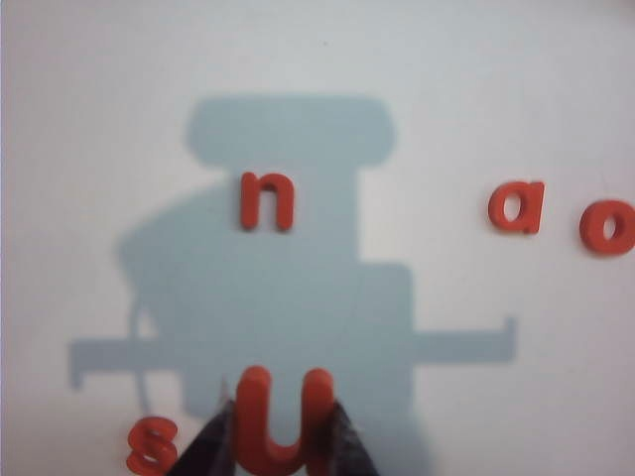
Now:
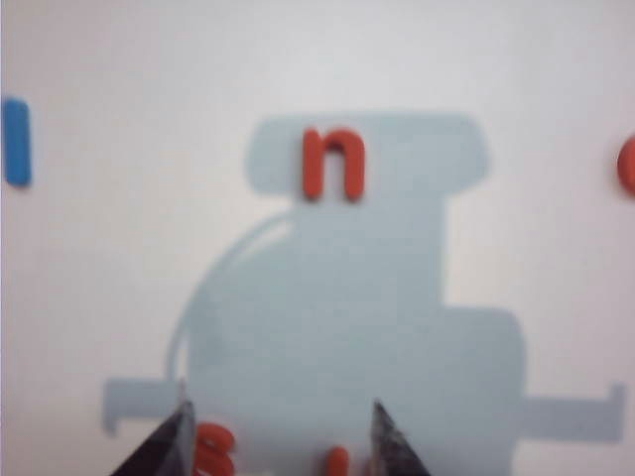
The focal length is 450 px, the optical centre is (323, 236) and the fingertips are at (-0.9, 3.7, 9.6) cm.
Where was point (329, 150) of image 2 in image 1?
[264, 190]
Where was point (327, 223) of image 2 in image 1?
[263, 248]
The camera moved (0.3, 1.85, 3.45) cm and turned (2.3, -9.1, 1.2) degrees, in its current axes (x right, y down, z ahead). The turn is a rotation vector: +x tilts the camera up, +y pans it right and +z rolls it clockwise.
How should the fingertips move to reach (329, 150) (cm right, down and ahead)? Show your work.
In image 1: (264, 190)
Lens distortion: small
Corrected for the turn = (264, 190) rotated by (-2.3, 9.1, -1.2) degrees = (335, 209)
Shift in y = 209 - 150 = 59 px
Pixels from centre = 209 - 236 = -27 px
Depth = (focal length * move down - pixels from centre * move ahead) / shift = (450 * 1.85 - (-27) * 3.45) / 59 = (832.5 - (-93.15)) / 59 = 925.65 / 59 = 15.7 cm
Right of the camera = (x - centre x) * depth / focal length = (329 - 323) * 15.7 / 450 = 0.2 cm
Down from the camera = (y - centre y) * depth / focal length = (150 - 236) * 15.7 / 450 = -3.0 cm
Offset = (right, down, depth) - fingertips = (0.2, -3.0, 15.7) - (-0.9, 3.7, 9.6) = (1.1, -6.7, 6.1) cm
Would closing now pinch that exact spot? no
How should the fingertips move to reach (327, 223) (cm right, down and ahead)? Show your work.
In image 1: (263, 248)
Lens distortion: small
Corrected for the turn = (263, 248) rotated by (-2.3, 9.1, -1.2) degrees = (335, 266)
Shift in y = 266 - 223 = 43 px
Pixels from centre = 266 - 236 = 30 px
Depth = (focal length * move down - pixels from centre * move ahead) / shift = (450 * 1.85 - 30 * 3.45) / 43 = (832.5 - 103.5) / 43 = 729 / 43 = 17.0 cm
Right of the camera = (x - centre x) * depth / focal length = (327 - 323) * 17.0 / 450 = 0.2 cm
Down from the camera = (y - centre y) * depth / focal length = (223 - 236) * 17.0 / 450 = -0.5 cm
Offset = (right, down, depth) - fingertips = (0.2, -0.5, 17.0) - (-0.9, 3.7, 9.6) = (1.1, -4.2, 7.4) cm
Would closing now pinch that exact spot? no
